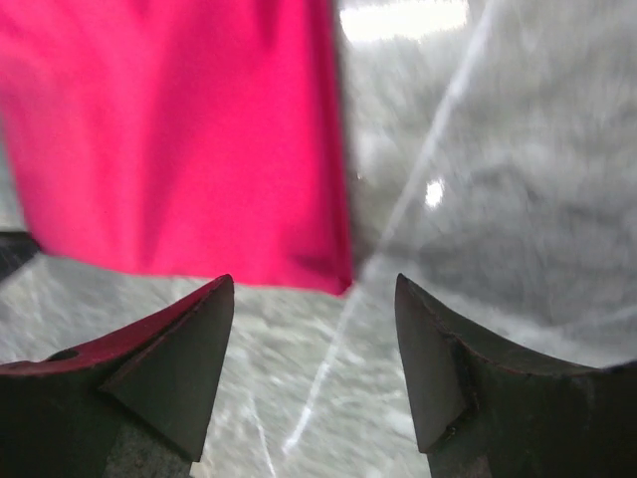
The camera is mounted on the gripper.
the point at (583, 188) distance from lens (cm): 11.7
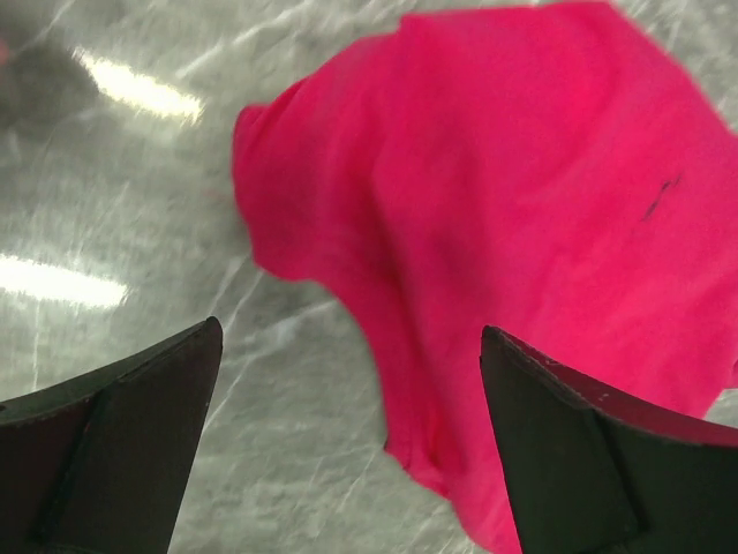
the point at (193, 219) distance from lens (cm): 21.2
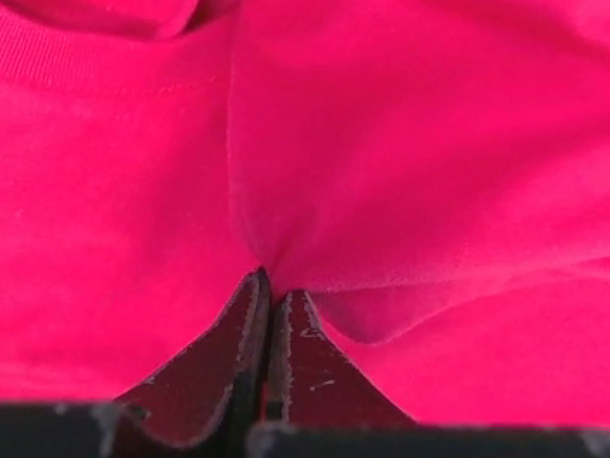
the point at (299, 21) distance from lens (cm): 17.8
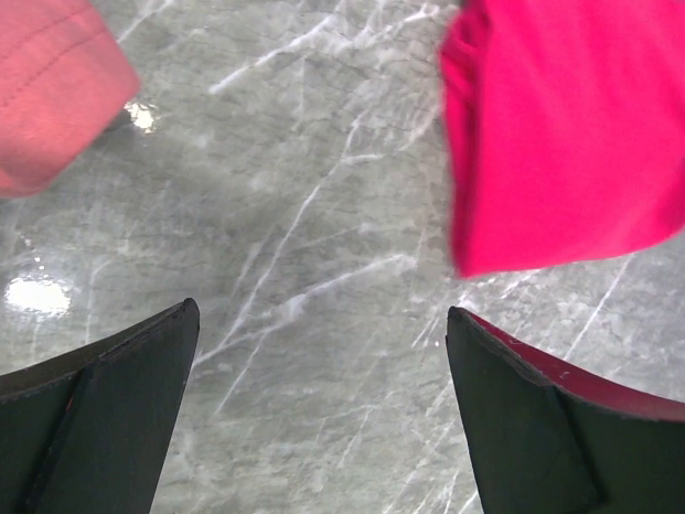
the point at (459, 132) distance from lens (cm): 28.9
